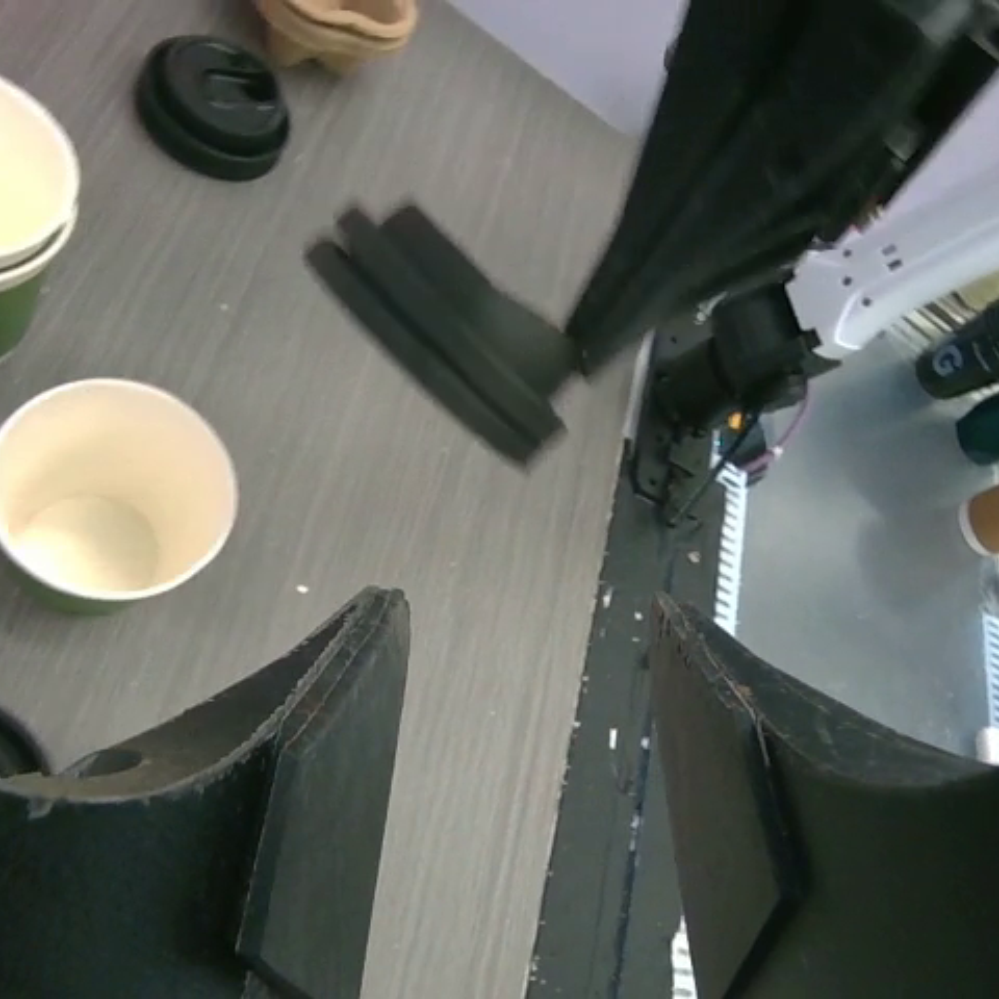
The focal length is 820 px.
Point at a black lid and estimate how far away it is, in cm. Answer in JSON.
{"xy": [211, 103], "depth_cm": 47.8}
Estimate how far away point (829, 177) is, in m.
0.19
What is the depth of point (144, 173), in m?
0.47
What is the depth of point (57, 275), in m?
0.43
